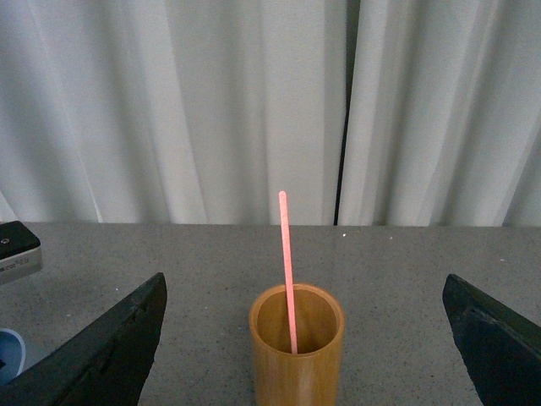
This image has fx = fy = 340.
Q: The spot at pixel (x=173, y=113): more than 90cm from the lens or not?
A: No.
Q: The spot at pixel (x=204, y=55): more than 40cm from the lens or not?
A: Yes.
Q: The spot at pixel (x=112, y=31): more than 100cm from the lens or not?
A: No.
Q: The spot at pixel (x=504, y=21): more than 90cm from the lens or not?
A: No.
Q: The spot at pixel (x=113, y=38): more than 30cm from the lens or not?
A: Yes.
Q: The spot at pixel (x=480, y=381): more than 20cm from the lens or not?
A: No.
